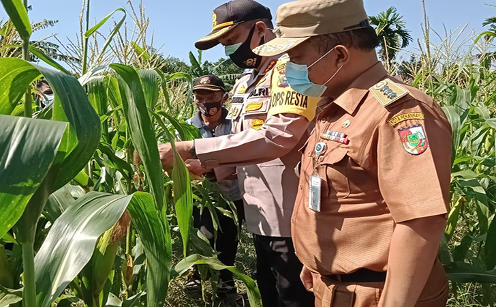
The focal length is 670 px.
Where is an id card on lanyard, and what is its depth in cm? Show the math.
Position in the image: (316, 180)
Edges: (313, 210), (320, 142)
Apparent size = √((320 − 313)² + (210 − 142)²) = 68 px
Actual size ≈ 18.3 cm
Distance = focal length × actual size / apparent size = 670 × 18.3 / 68 = 180.3 cm
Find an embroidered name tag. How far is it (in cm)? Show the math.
Position in the image: (405, 118)
Edges: (388, 122), (424, 114)
Apparent size = √((424 − 388)² + (122 − 114)²) = 37 px
Actual size ≈ 9.2 cm
Distance = focal length × actual size / apparent size = 670 × 9.2 / 37 = 166.6 cm
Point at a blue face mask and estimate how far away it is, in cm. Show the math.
Position in the image: (304, 80)
Edges: (285, 74), (328, 82)
Apparent size = √((328 − 285)² + (82 − 74)²) = 44 px
Actual size ≈ 12.1 cm
Distance = focal length × actual size / apparent size = 670 × 12.1 / 44 = 184.2 cm
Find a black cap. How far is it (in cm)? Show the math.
Position in the image: (209, 83)
Edges: (193, 82), (225, 86)
Apparent size = √((225 − 193)² + (86 − 82)²) = 32 px
Actual size ≈ 17.8 cm
Distance = focal length × actual size / apparent size = 670 × 17.8 / 32 = 372.7 cm
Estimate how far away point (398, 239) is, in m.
1.623
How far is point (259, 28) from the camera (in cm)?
246.6
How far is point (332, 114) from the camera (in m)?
1.848
